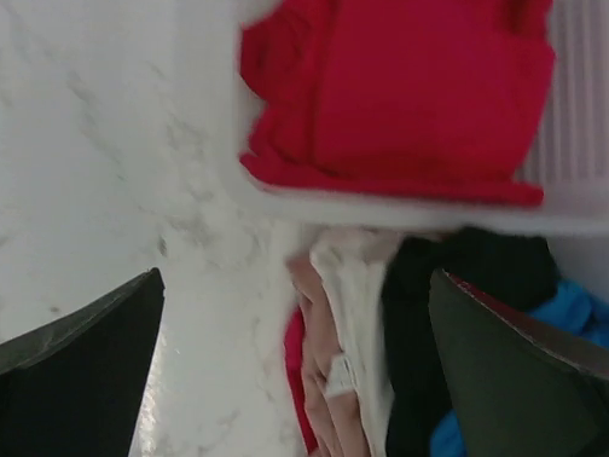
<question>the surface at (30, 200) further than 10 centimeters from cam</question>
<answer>yes</answer>
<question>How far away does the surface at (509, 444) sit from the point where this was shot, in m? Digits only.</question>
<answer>0.10</answer>
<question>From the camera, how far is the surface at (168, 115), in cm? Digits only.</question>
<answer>35</answer>
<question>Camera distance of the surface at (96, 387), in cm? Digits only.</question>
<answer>10</answer>
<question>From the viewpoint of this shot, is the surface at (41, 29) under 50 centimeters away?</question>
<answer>yes</answer>
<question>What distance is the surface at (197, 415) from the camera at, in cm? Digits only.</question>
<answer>35</answer>
